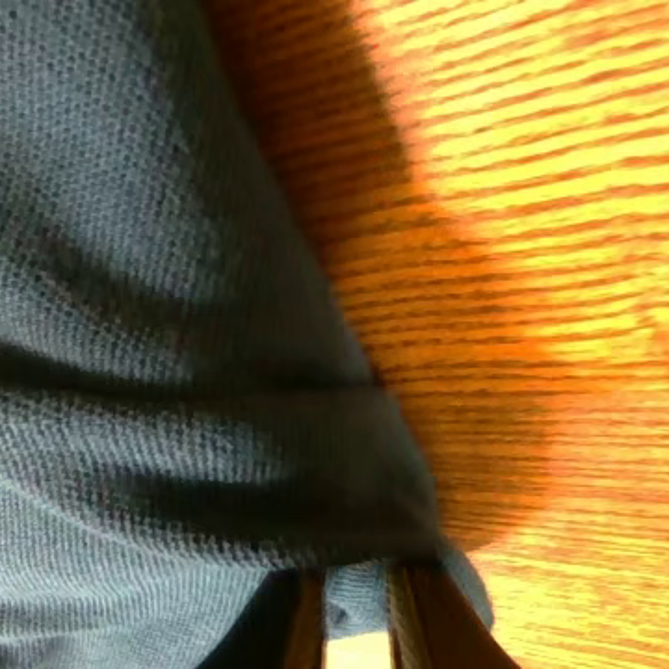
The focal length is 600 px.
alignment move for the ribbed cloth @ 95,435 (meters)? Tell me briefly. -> You point straight at the ribbed cloth @ 95,435 after moving 0.037m to the left and 0.024m up.
